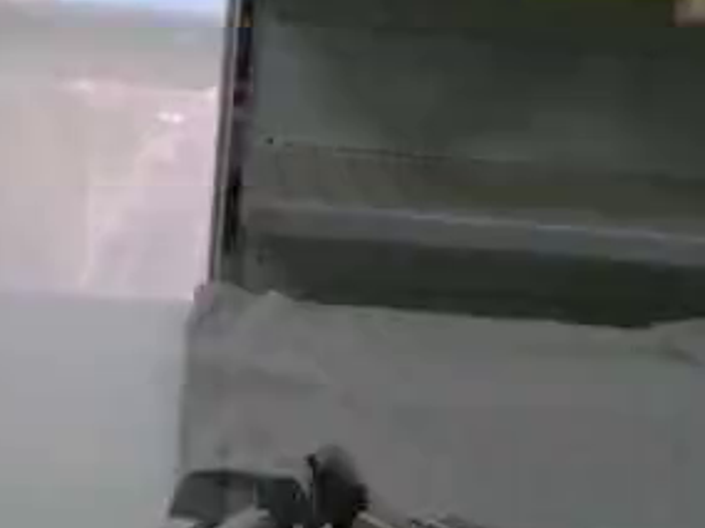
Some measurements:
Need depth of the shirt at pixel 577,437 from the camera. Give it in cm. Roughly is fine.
Around 37 cm
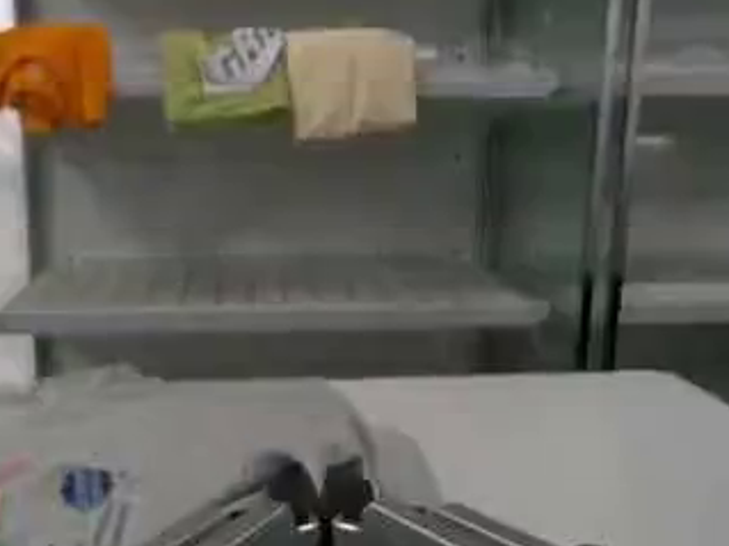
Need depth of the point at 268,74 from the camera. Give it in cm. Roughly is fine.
Around 114 cm
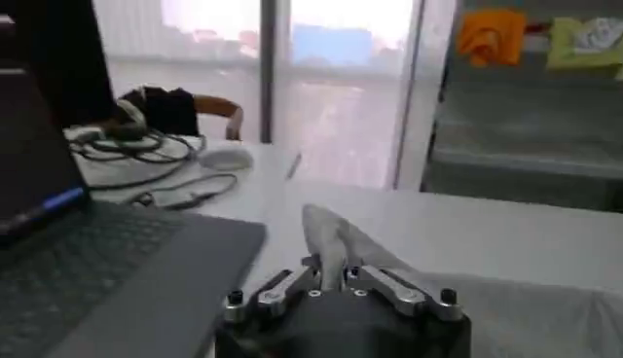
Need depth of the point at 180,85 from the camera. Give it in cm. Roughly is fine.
Around 177 cm
